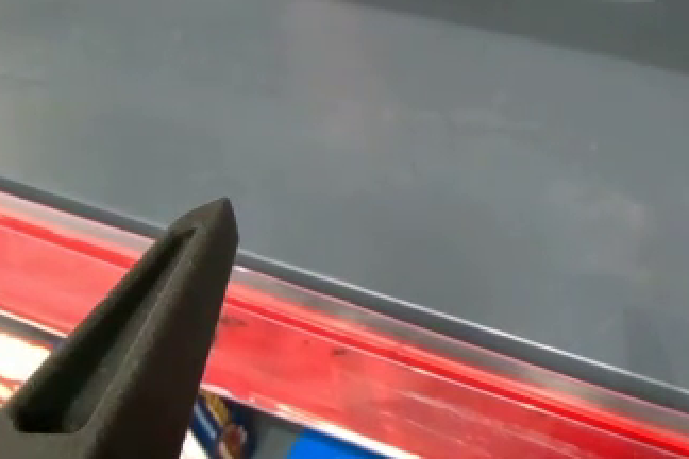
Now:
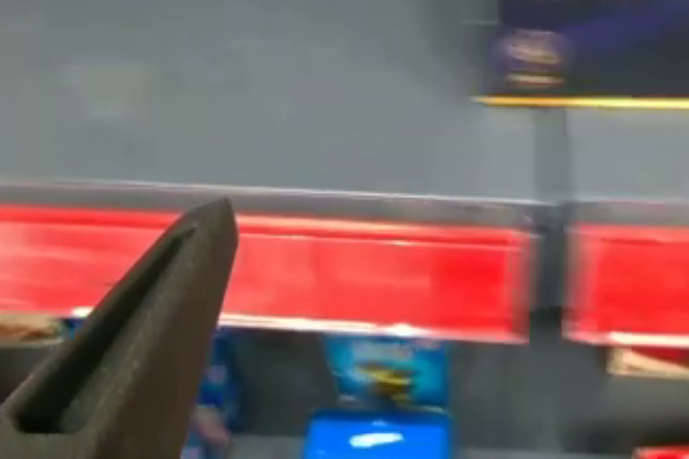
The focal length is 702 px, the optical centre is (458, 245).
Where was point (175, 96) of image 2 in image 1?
[687, 242]
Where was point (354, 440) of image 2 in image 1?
out of view
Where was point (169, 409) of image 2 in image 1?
on the gripper
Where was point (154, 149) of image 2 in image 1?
[679, 326]
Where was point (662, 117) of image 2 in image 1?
out of view
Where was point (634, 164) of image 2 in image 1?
out of view
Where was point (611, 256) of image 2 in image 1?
out of view
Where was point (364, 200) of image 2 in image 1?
out of view
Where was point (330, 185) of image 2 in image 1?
out of view
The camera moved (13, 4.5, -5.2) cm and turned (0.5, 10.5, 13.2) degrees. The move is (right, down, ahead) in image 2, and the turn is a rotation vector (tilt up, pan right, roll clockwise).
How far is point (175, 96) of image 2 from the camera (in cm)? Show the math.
Match in image 1: (687, 242)
Lens distortion: small
With the camera's turn undone = (687, 242) rotated by (-0.5, -10.5, -13.2) degrees = (547, 212)
Shift in x = 547 - 175 = 372 px
Pixels from centre = 547 - 458 = 89 px
Depth = (focal length * move right - pixels from centre * move ahead) / shift = (702 * 13 - 89 * (-5.2)) / 372 = (9126 - (-462.8)) / 372 = 9588.8 / 372 = 25.8 cm
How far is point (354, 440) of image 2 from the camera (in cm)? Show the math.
Match in image 1: out of view, so can't triangulate
Depth by eye: about 45.2 cm
